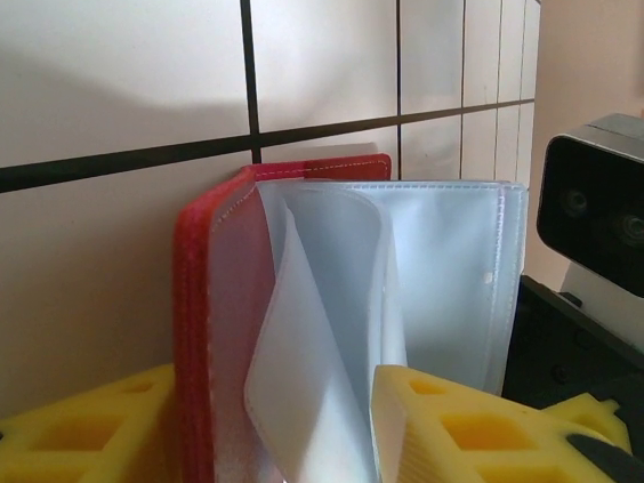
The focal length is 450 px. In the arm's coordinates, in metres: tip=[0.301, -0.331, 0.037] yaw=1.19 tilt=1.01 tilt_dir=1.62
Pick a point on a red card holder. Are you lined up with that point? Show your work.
Red card holder: at (224, 258)
Spot straight below the gripper: (267, 380)
Gap right in the image ≈ -0.009 m
Gap up in the image ≈ 0.027 m
Image right, in the arm's axes = (cos(yaw), sin(yaw)) = (cos(1.19), sin(1.19)) = (0.372, 0.928)
Image up, in the arm's axes = (-sin(yaw), cos(yaw)) = (-0.928, 0.372)
Move = gap right × image right + gap up × image up = -0.009 × (0.372, 0.928) + 0.027 × (-0.928, 0.372) = (-0.028, 0.002) m
New position = tip + move = (0.301, -0.331) + (-0.028, 0.002) = (0.273, -0.329) m
Length of the move = √((-0.028)² + 0.002²) = 0.028 m
Lined up (within 0.02 m)? 0.028 ≥ 0.02, so no
